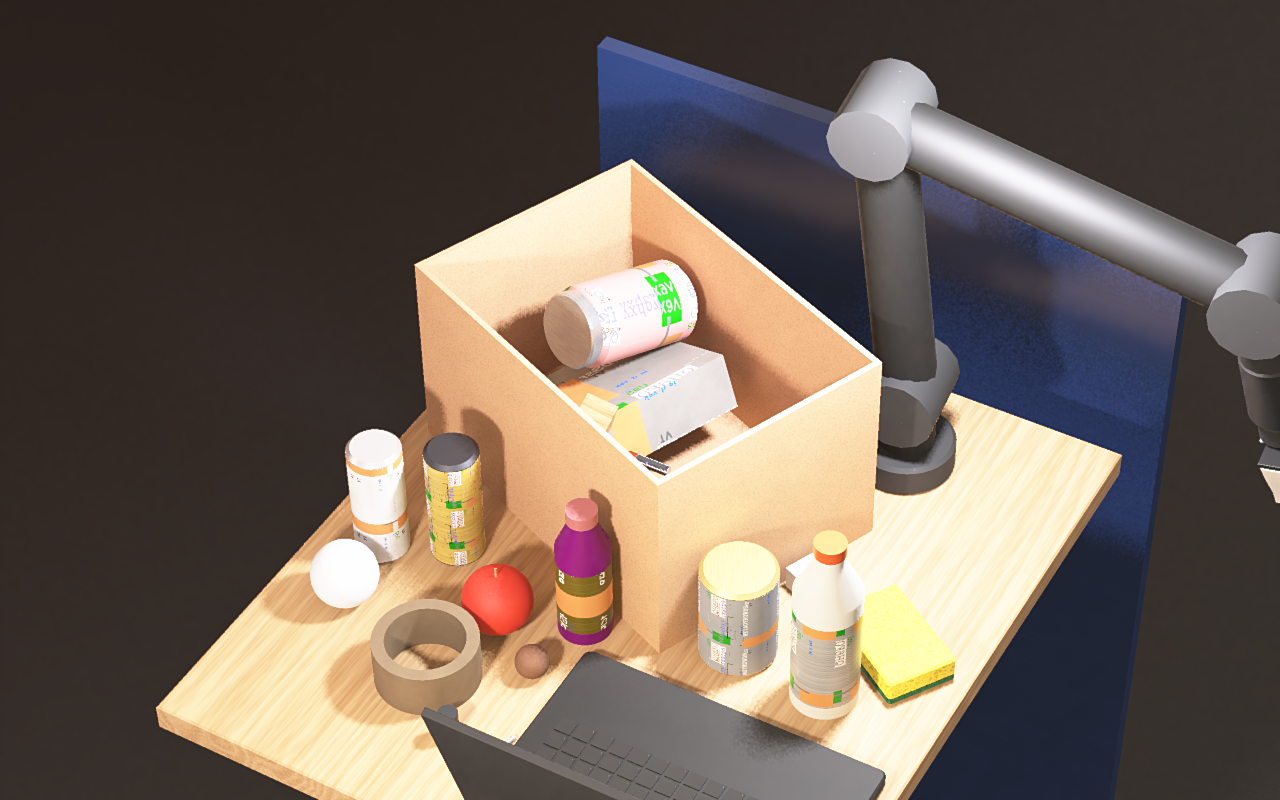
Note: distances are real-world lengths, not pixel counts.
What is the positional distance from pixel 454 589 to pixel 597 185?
1.399 ft

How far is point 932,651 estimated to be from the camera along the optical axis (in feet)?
9.164

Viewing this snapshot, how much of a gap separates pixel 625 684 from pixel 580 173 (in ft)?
6.808

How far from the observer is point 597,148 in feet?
15.795

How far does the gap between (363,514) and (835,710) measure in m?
0.485

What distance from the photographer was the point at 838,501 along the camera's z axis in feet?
9.445

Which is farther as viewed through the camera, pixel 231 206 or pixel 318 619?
pixel 231 206

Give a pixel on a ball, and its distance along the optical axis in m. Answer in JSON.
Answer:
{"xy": [344, 573], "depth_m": 2.834}

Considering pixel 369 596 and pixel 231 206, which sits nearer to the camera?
pixel 369 596

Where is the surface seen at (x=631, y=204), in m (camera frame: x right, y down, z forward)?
(-0.009, -0.196, 3.047)

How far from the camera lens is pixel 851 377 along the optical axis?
2.781 m

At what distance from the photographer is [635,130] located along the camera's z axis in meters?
3.221

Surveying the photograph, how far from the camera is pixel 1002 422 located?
3.054 m

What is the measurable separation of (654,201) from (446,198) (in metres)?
1.755

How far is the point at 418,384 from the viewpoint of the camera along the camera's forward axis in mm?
4418

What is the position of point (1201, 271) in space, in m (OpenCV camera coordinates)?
(0.487, -0.111, 2.641)

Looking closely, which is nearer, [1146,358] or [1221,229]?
[1146,358]

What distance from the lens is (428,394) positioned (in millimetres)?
3013
